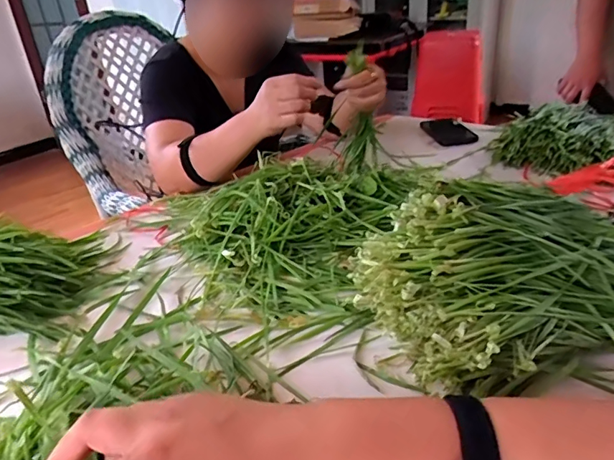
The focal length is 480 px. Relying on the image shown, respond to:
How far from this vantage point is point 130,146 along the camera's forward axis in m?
1.392

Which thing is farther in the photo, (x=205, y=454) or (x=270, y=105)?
(x=270, y=105)

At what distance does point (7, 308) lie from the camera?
0.517 metres

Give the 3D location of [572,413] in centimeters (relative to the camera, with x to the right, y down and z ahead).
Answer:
(16.0, 11.1, 28.9)

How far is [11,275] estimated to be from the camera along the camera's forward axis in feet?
1.773

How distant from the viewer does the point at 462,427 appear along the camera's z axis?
0.904 feet

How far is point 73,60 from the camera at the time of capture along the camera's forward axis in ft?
4.118

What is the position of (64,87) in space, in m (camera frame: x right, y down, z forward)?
(-0.631, -0.372, 1.247)

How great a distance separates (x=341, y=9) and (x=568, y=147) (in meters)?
2.119

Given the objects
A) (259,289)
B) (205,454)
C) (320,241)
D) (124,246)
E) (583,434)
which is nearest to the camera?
(205,454)

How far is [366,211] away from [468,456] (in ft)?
1.478

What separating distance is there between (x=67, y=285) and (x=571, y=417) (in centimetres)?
53.0

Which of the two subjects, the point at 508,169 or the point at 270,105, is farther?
the point at 508,169

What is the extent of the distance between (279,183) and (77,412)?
1.390ft

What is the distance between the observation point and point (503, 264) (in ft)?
1.384

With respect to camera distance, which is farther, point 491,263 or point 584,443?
point 491,263

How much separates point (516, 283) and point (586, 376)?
97 mm

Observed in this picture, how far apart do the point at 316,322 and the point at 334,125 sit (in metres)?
0.585

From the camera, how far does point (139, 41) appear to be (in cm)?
140.7

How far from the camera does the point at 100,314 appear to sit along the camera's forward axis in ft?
1.789

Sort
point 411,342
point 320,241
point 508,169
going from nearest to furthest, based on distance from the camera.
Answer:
point 411,342
point 320,241
point 508,169

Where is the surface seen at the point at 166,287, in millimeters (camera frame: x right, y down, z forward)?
(-173, 71, 591)

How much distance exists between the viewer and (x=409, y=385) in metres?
0.424
